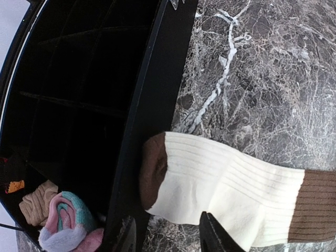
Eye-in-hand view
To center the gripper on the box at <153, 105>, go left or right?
Left for the box at <153, 105>.

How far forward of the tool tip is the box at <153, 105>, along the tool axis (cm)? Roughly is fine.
About 7 cm, forward only.

